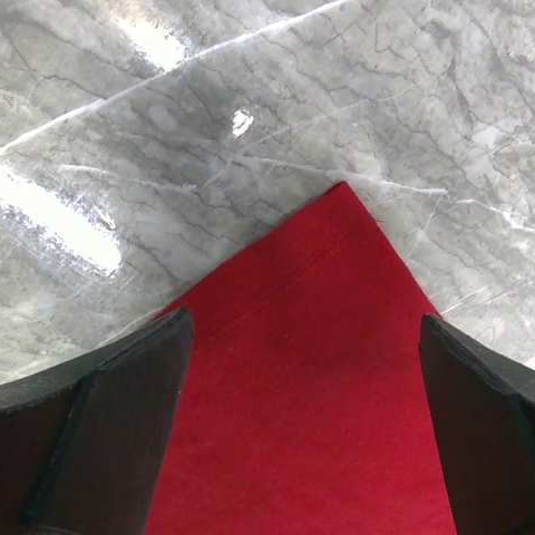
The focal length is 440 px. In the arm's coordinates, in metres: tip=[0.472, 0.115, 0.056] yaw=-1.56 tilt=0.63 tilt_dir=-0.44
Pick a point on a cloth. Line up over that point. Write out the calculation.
Cloth: pixel (302, 434)
Where the gripper would land: (280, 283)
Error right in the picture ≈ 0.010 m
Error up in the picture ≈ -0.082 m
Picture right, in the arm's axes = (cos(yaw), sin(yaw)) = (cos(-1.56), sin(-1.56)) = (0.011, -1.000)
Picture up, in the arm's axes = (-sin(yaw), cos(yaw)) = (1.000, 0.011)
Move = error right · picture right + error up · picture up = 0.010 · (0.011, -1.000) + (-0.082) · (1.000, 0.011) = (-0.082, -0.011) m
Target = tip + move = (0.472, 0.115) + (-0.082, -0.011) = (0.390, 0.104) m
Distance to move = √((-0.082)² + (-0.011)²) = 0.083 m
Lined up before the move (within 0.02 m)? 0.083 ≥ 0.02, so no
